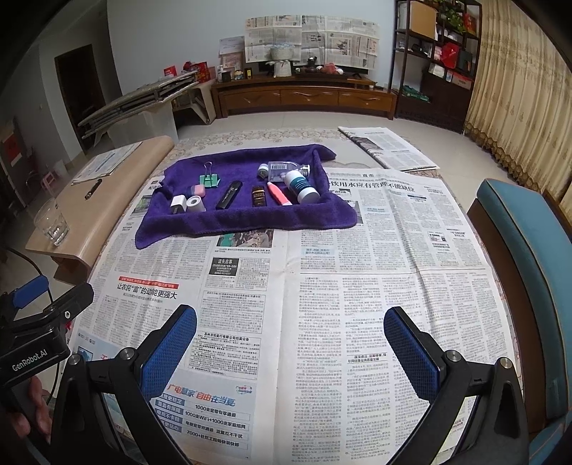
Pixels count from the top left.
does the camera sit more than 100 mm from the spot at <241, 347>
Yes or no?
Yes
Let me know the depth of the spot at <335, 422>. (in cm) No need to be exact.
18 cm
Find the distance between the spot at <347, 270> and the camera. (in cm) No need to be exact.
30 cm
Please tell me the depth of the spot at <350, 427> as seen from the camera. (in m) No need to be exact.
0.17 m
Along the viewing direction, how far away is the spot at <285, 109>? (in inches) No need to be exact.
75 in
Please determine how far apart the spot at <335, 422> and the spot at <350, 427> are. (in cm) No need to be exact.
2 cm
